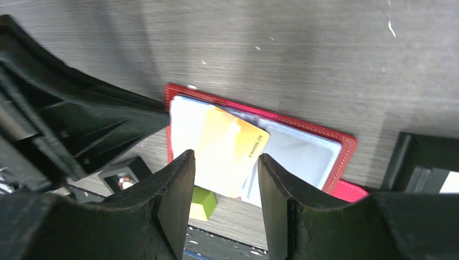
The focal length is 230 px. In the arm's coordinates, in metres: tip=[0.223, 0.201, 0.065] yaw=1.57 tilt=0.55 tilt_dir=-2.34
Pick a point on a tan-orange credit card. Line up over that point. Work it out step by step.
Tan-orange credit card: pixel (231, 143)
Where the gripper would land: (250, 126)
Error right in the picture ≈ -0.015 m
Error up in the picture ≈ -0.020 m
Picture right, in the arm's axes = (cos(yaw), sin(yaw)) = (cos(1.57), sin(1.57)) = (0.001, 1.000)
Picture up, in the arm's axes = (-sin(yaw), cos(yaw)) = (-1.000, 0.001)
Move = error right × picture right + error up × picture up = -0.015 × (0.001, 1.000) + (-0.020) × (-1.000, 0.001) = (0.020, -0.015) m
New position = tip + move = (0.223, 0.201) + (0.020, -0.015) = (0.243, 0.186) m
Length of the move = √(0.020² + (-0.015)²) = 0.025 m
Already lined up (within 0.02 m)? 0.025 ≥ 0.02, so no
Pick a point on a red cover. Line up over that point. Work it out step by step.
Red cover: pixel (174, 89)
Where the gripper would land: (250, 126)
Error right in the picture ≈ -0.072 m
Error up in the picture ≈ 0.018 m
Picture right, in the arm's axes = (cos(yaw), sin(yaw)) = (cos(1.57), sin(1.57)) = (0.001, 1.000)
Picture up, in the arm's axes = (-sin(yaw), cos(yaw)) = (-1.000, 0.001)
Move = error right × picture right + error up × picture up = -0.072 × (0.001, 1.000) + 0.018 × (-1.000, 0.001) = (-0.018, -0.072) m
New position = tip + move = (0.223, 0.201) + (-0.018, -0.072) = (0.205, 0.129) m
Length of the move = √((-0.018)² + (-0.072)²) = 0.074 m
Already lined up (within 0.02 m)? 0.074 ≥ 0.02, so no
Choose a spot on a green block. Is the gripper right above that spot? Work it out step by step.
Green block: pixel (203, 207)
Where the gripper would land: (250, 126)
Error right in the picture ≈ -0.040 m
Error up in the picture ≈ -0.096 m
Picture right, in the arm's axes = (cos(yaw), sin(yaw)) = (cos(1.57), sin(1.57)) = (0.001, 1.000)
Picture up, in the arm's axes = (-sin(yaw), cos(yaw)) = (-1.000, 0.001)
Move = error right × picture right + error up × picture up = -0.040 × (0.001, 1.000) + (-0.096) × (-1.000, 0.001) = (0.096, -0.040) m
New position = tip + move = (0.223, 0.201) + (0.096, -0.040) = (0.319, 0.161) m
Length of the move = √(0.096² + (-0.040)²) = 0.104 m
Lined up (within 0.02 m)? 0.104 ≥ 0.02, so no
